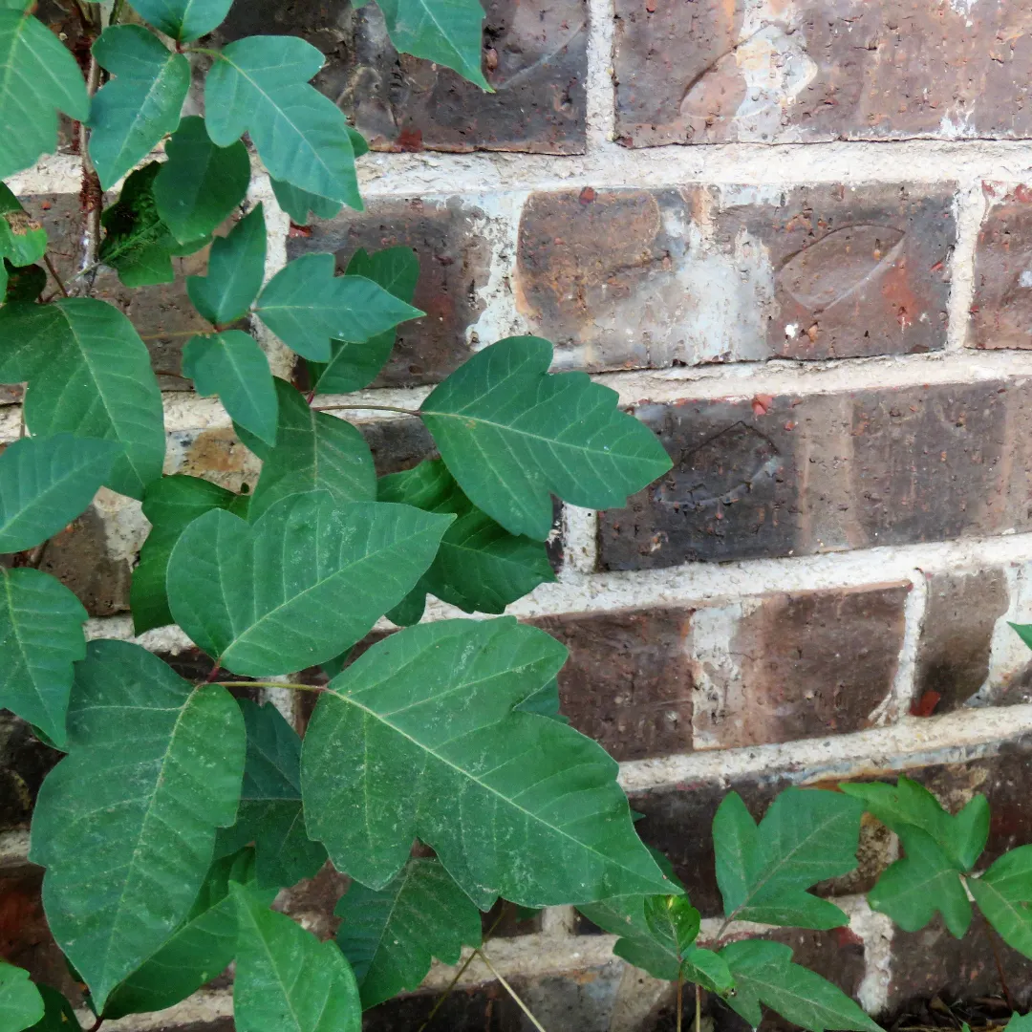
[INFO] pixel 554,45 z distance from camera (millimetres): 640
[INFO] less depth (the green leaf @ 133,808 vs the weathered brick @ 735,273): green leaf
[INFO] pixel 622,641 z distance from camera (millimetres): 718
[INFO] larger camera distance pixel 976,293 or pixel 297,331: pixel 976,293
[INFO] distance from pixel 622,641 to the green leaf @ 133,808 (millimetres): 305
